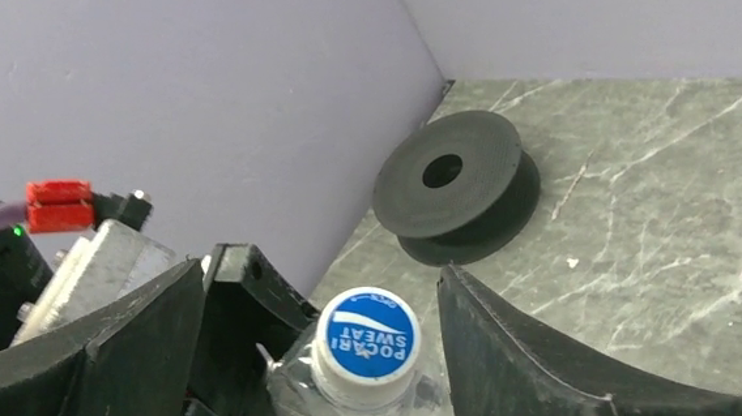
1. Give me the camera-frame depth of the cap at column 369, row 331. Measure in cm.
15.6 centimeters.
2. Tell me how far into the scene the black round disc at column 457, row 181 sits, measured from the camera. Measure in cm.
I'd estimate 67.0 centimeters.
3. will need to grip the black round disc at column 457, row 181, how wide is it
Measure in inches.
That'd be about 7.0 inches.
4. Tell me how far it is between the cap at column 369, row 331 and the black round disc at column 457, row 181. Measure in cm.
About 53.4 centimeters.
